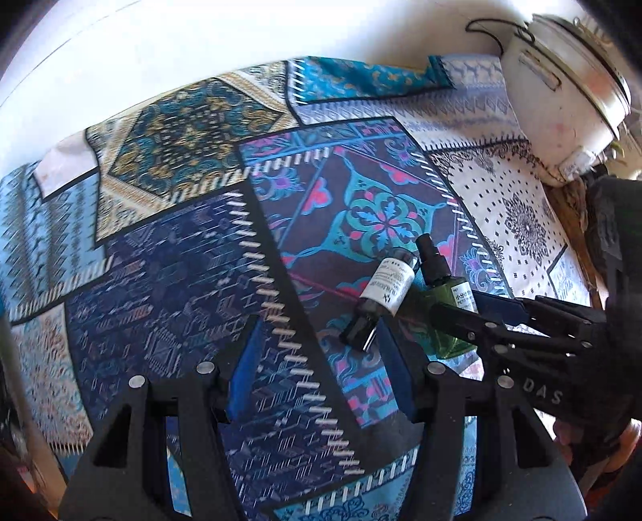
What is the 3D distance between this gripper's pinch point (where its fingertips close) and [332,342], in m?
0.038

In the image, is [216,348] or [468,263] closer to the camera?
[216,348]

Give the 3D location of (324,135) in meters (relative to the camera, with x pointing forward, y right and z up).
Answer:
(0.235, 0.002, 0.128)

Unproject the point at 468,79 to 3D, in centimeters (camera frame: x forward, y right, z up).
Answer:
(20.6, 18.2, 22.3)

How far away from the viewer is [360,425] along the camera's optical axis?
0.140 metres

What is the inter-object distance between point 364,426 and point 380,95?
1.207 ft

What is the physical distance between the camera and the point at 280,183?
20.3 cm

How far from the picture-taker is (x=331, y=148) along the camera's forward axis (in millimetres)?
228

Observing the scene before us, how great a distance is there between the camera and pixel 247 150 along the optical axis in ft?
0.700

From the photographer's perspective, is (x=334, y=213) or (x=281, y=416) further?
(x=334, y=213)

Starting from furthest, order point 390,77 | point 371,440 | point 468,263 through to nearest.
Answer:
point 390,77 > point 468,263 > point 371,440

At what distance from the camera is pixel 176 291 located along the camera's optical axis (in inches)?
6.18

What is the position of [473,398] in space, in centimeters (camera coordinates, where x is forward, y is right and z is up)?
(6.0, 5.0, -4.6)

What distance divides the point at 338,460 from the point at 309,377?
0.222 feet

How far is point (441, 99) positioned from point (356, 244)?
0.882 ft

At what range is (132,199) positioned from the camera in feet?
0.582

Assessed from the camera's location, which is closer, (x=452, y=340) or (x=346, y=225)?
(x=452, y=340)

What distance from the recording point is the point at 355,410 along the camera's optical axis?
144mm

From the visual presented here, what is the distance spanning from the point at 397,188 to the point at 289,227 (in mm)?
110

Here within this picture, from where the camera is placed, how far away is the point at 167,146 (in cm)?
20.5

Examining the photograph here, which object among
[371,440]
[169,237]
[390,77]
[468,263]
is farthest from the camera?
[390,77]

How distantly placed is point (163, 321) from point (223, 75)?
0.790ft

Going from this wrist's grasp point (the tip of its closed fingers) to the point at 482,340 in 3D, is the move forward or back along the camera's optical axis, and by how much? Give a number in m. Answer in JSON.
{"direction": "back", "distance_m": 0.031}

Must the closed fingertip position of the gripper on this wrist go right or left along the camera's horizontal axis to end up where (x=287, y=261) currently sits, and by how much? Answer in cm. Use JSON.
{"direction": "left", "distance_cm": 2.4}

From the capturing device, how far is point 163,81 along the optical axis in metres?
0.167

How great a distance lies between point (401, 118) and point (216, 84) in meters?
0.227

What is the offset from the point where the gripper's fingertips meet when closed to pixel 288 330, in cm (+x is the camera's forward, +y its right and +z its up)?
(2.9, -2.2, -1.3)
